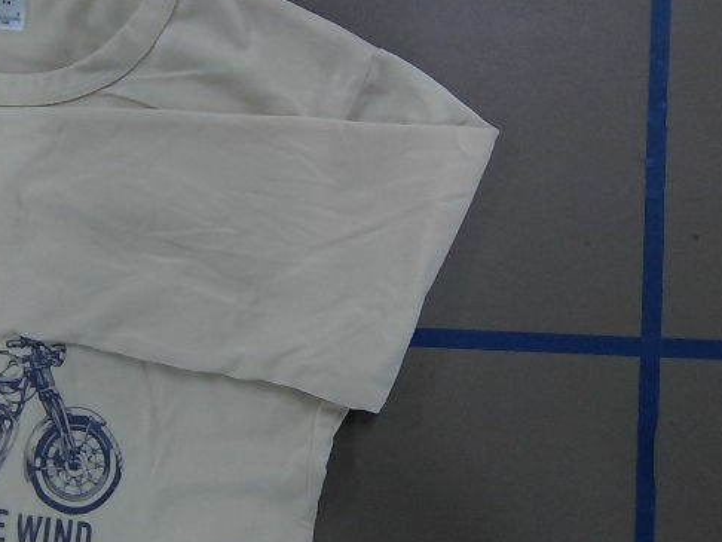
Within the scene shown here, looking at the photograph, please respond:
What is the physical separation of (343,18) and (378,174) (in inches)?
3.39

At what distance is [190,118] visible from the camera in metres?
0.354

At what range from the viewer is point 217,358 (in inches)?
13.81

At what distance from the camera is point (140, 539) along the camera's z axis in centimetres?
35.4

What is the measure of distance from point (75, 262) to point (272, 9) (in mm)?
168

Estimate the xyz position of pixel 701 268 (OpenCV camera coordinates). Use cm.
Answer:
(17.3, -0.2, 36.2)

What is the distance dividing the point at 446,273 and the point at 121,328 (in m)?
0.171

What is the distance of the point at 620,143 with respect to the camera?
361mm

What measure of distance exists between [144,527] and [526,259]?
24.1 centimetres

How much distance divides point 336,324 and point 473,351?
2.85 inches

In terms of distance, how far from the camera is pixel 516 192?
360mm

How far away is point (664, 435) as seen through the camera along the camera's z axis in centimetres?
36.2

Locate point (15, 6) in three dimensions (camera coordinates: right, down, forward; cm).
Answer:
(-18.6, -14.3, 35.5)

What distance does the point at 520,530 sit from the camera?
36.1cm

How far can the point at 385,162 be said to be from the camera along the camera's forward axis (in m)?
0.351

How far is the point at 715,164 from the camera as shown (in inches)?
14.23

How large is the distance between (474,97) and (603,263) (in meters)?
0.108

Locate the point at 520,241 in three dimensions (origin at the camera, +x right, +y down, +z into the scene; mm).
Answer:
(82, -15, 360)
